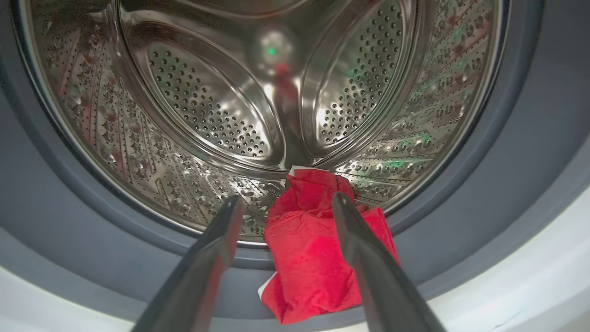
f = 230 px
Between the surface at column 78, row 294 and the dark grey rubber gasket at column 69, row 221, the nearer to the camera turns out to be the surface at column 78, row 294.
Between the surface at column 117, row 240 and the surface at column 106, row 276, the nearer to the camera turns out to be the surface at column 106, row 276.
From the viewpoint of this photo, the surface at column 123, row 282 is 0.173 m away.
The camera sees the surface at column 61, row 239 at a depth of 0.160 m.
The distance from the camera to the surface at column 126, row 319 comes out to 0.162 m.
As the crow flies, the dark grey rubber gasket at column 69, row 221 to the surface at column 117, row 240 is 0.039 m.
